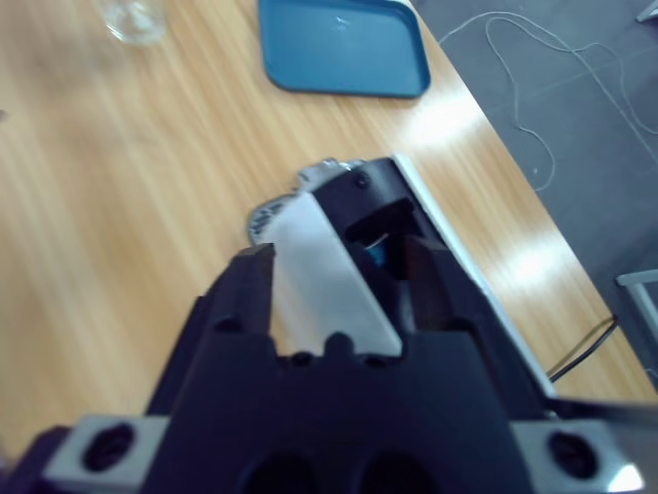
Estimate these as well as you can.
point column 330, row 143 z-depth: 40 cm
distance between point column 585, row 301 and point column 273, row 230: 49 cm
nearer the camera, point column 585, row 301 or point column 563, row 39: Point column 585, row 301
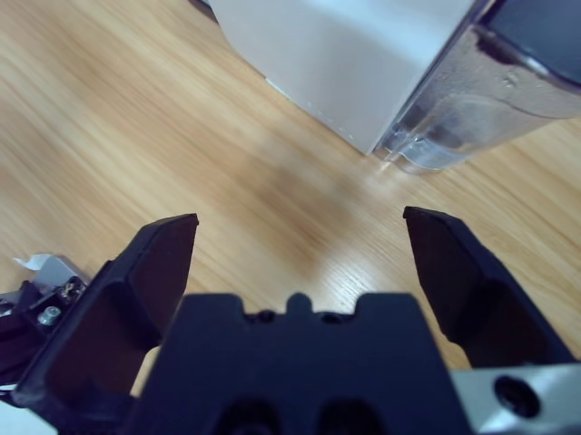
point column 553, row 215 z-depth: 25 cm
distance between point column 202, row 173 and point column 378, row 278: 20 cm
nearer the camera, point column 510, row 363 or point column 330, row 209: Point column 510, row 363
